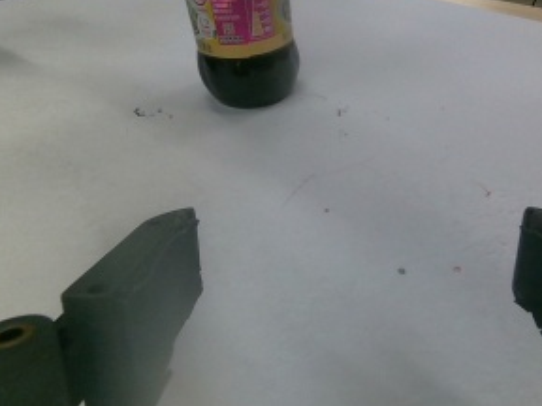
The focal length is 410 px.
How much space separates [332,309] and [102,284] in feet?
0.325

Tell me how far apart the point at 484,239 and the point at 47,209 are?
0.679ft

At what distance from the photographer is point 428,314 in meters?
0.144

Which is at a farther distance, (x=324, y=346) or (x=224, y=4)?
(x=224, y=4)

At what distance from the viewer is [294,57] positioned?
0.260 metres

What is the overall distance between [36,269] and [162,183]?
68mm

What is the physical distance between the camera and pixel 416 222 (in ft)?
0.581

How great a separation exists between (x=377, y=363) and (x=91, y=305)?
100mm

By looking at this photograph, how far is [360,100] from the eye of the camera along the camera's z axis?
0.261m

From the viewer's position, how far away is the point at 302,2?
41.4 centimetres

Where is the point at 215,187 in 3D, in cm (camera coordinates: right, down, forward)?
(-2.7, -0.8, 21.3)

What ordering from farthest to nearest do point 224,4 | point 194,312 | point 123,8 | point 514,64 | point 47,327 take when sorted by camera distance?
point 123,8 → point 514,64 → point 224,4 → point 194,312 → point 47,327

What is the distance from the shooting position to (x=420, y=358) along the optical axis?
133mm

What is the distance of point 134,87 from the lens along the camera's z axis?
0.307 metres

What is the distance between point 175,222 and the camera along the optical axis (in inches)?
3.61

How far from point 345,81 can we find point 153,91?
13.5 centimetres

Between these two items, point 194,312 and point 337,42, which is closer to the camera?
point 194,312

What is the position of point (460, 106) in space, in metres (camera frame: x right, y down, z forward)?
(0.119, -0.061, 0.243)

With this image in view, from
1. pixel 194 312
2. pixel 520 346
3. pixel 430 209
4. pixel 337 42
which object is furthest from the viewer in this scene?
pixel 337 42

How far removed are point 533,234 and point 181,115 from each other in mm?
228

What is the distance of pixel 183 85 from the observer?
301mm

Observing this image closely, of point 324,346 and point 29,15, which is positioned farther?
point 29,15

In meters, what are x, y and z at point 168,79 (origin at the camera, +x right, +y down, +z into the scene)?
(-0.074, -0.091, 0.311)
